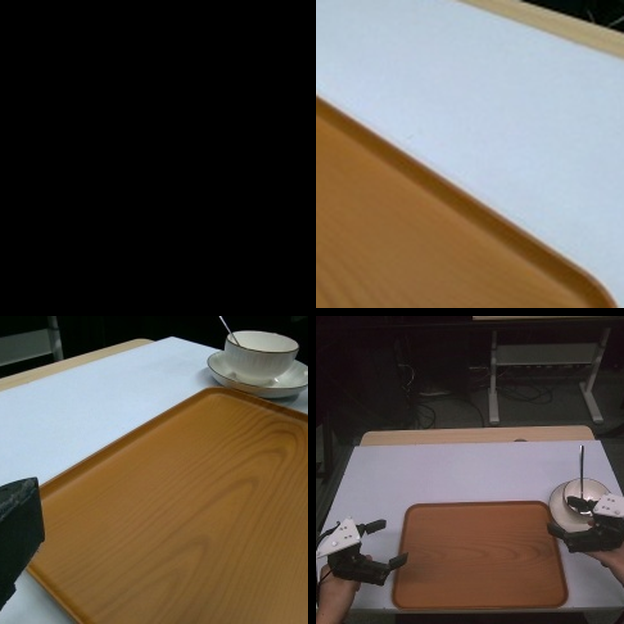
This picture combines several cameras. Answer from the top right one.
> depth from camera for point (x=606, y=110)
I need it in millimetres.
It's about 386 mm away.
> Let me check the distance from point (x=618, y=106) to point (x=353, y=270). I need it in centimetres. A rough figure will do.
My estimate is 24 cm.
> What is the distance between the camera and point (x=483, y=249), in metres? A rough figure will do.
0.26 m from the camera.
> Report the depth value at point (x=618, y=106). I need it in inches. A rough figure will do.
Somewhere near 15 in.
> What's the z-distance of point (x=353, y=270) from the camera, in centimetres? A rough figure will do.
About 24 cm.
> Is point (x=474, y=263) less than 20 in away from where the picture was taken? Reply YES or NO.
YES.
